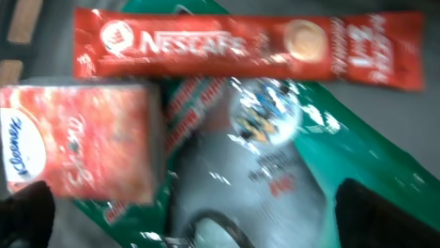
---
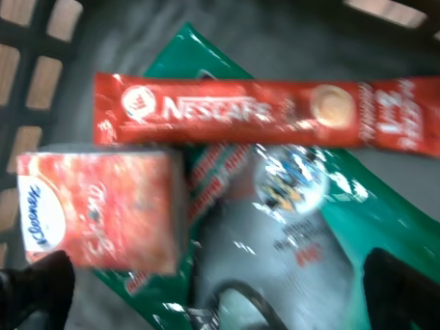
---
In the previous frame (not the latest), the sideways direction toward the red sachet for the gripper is right.
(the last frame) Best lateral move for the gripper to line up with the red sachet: right.
